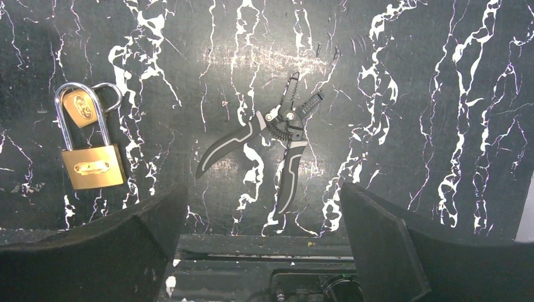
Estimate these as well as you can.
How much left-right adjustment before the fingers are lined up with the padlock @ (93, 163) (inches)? left 7.3 inches
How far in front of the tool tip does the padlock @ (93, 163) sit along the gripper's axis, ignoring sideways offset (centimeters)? 10.1 centimeters
